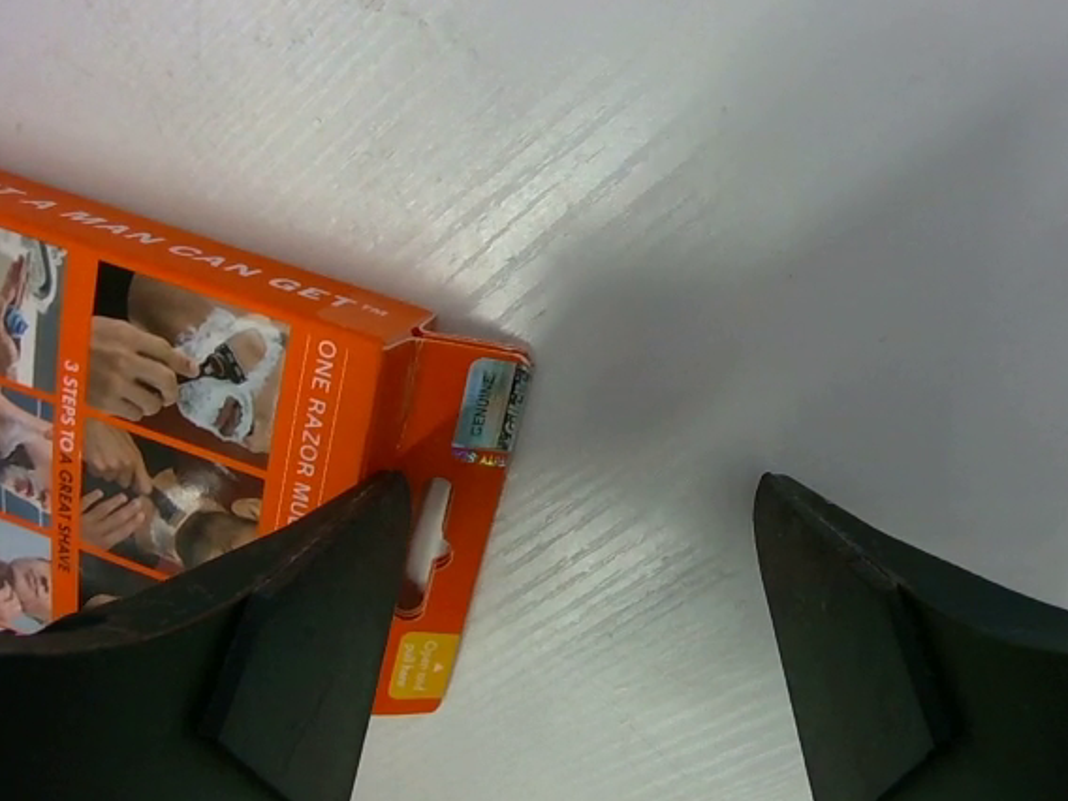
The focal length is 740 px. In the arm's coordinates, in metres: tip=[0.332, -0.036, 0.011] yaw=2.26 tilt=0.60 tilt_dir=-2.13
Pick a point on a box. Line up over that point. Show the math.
Box: pixel (192, 388)
Going straight down, the gripper lands at: (575, 465)
Offset right in the picture ≈ -0.068 m
Offset up in the picture ≈ 0.020 m
Picture right, in the arm's axes = (cos(yaw), sin(yaw)) = (cos(2.26), sin(2.26)) = (-0.636, 0.772)
Picture up, in the arm's axes = (-sin(yaw), cos(yaw)) = (-0.772, -0.636)
Move = offset right × picture right + offset up × picture up = -0.068 × (-0.636, 0.772) + 0.020 × (-0.772, -0.636) = (0.028, -0.065) m
Target = tip + move = (0.332, -0.036) + (0.028, -0.065) = (0.360, -0.101) m
Length of the move = √(0.028² + (-0.065)²) = 0.071 m
Lined up before the move (within 0.02 m)? 0.071 ≥ 0.02, so no
